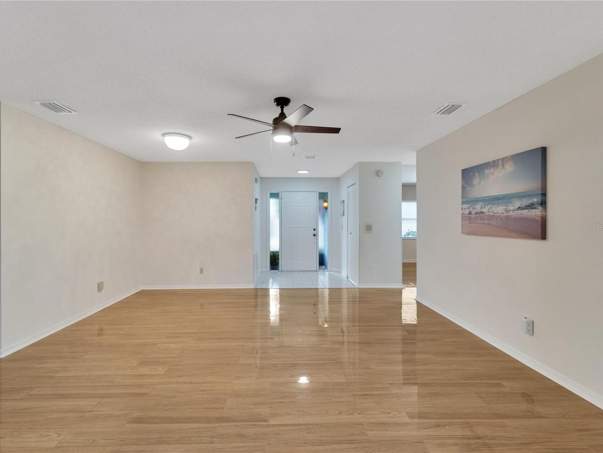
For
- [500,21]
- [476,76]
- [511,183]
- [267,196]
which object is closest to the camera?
[500,21]

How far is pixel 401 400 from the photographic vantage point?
216cm

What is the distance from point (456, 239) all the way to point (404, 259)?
5.40m

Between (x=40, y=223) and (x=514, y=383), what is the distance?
4.71 meters

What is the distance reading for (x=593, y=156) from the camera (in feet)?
7.20

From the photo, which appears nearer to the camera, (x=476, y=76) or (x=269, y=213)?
(x=476, y=76)

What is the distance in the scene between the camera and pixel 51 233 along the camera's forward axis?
11.3ft

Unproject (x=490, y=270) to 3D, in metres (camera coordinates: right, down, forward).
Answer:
(1.93, 0.45, 3.23)

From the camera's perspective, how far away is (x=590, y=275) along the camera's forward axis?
2.21 m

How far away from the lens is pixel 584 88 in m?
2.25

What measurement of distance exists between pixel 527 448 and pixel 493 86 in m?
2.54

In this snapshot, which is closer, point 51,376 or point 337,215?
point 51,376

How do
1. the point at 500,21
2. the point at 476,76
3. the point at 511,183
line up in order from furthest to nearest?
the point at 511,183 → the point at 476,76 → the point at 500,21

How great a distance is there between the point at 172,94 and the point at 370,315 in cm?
347

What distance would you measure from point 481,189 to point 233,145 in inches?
127

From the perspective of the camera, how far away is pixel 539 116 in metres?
2.64

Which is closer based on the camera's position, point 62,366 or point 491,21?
point 491,21

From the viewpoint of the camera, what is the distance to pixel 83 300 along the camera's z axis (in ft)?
13.1

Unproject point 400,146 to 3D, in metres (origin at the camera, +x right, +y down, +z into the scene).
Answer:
(1.47, -1.20, 4.67)

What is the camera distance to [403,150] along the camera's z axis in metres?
4.95

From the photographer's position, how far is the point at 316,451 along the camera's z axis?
1.66m

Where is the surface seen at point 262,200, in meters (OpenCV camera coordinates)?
(-1.01, -0.66, 7.94)

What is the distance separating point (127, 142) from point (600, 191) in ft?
16.5
